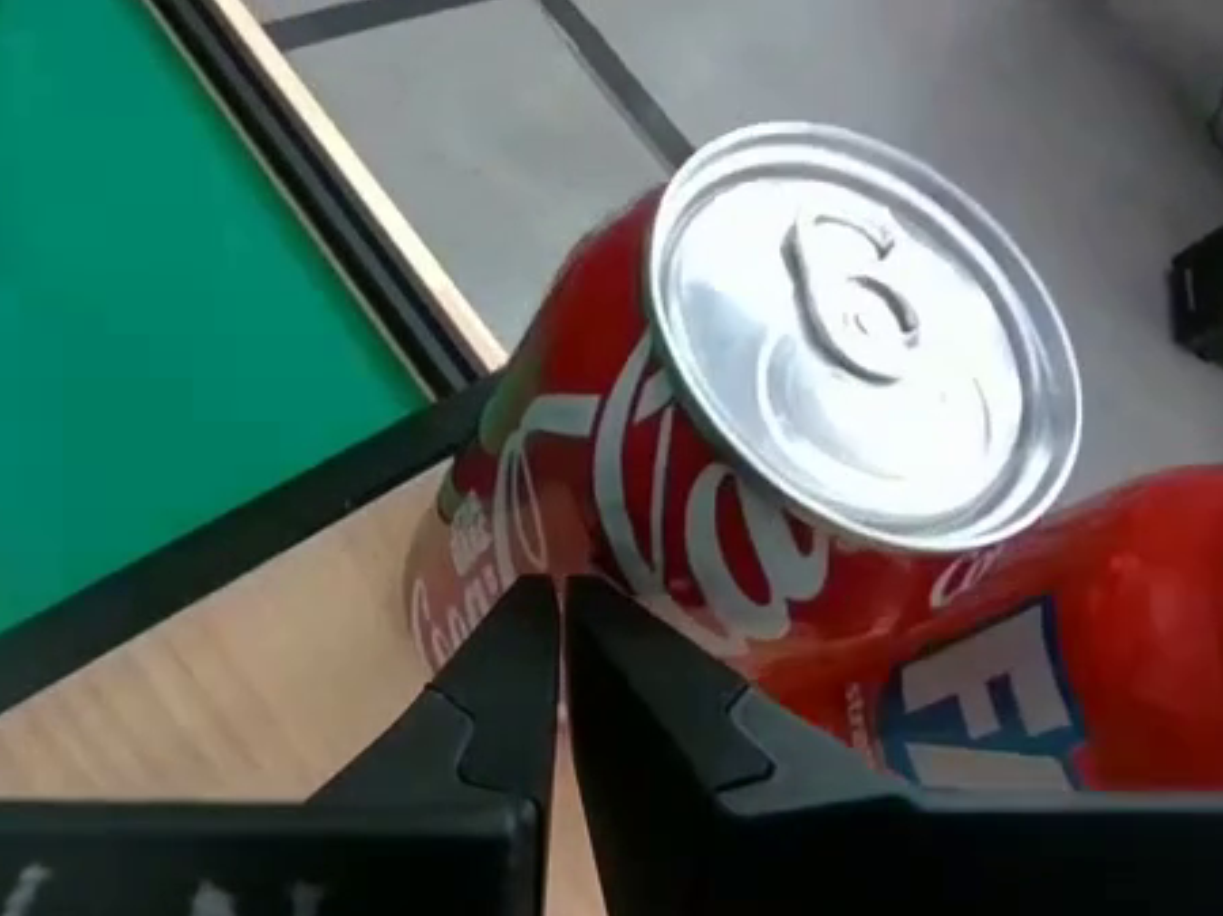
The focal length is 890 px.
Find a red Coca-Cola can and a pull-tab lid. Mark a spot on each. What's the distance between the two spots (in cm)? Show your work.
Red Coca-Cola can: pixel (1140, 661), depth: about 10.4 cm
Pull-tab lid: pixel (857, 316), depth: about 10.1 cm
Offset in the image plane: about 5.3 cm
Depth offset = 10.4 - 10.1 = 0.3 cm
Distance = sqrt(offset in the image plane^2 + depth offset^2) = sqrt(5.3^2 + 0.3^2) = 5.3 cm
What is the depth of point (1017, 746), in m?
0.12
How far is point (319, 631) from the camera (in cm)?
19.0
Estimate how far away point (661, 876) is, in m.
0.07
